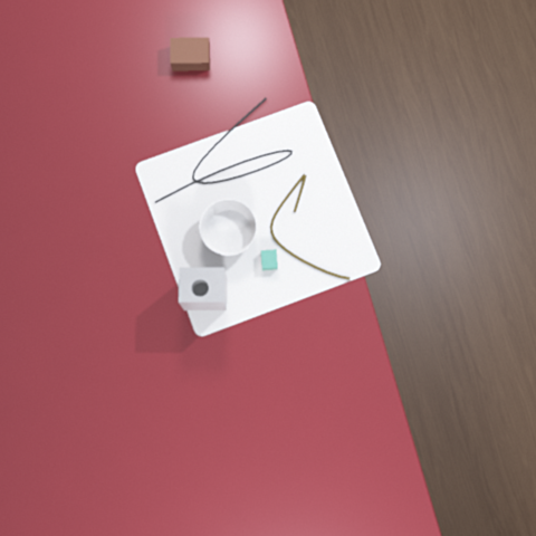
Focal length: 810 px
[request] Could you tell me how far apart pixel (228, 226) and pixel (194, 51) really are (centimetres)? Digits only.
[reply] 26.5
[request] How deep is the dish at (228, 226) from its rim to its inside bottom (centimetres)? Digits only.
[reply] 2.8
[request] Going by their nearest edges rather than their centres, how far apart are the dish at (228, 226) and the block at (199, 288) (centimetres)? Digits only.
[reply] 2.6
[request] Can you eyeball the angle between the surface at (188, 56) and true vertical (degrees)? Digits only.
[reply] 90
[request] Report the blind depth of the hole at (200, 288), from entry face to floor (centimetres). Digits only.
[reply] 2.5
